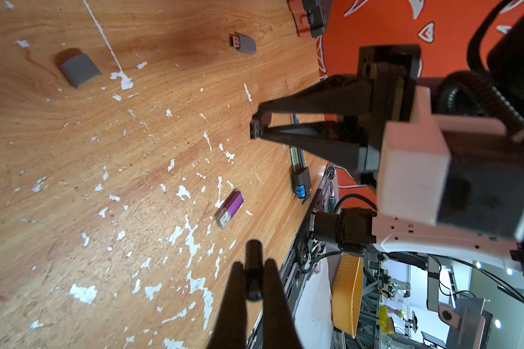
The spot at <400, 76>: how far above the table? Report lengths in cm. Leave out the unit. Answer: 18.1
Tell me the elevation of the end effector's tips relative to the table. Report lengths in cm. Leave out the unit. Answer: 12.8
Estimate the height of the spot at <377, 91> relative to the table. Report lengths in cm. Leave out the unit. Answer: 16.7
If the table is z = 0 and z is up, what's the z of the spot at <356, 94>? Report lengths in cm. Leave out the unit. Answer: 15.4
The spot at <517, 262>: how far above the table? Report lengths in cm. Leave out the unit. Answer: 33.0
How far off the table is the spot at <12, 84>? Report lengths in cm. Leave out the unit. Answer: 0.0
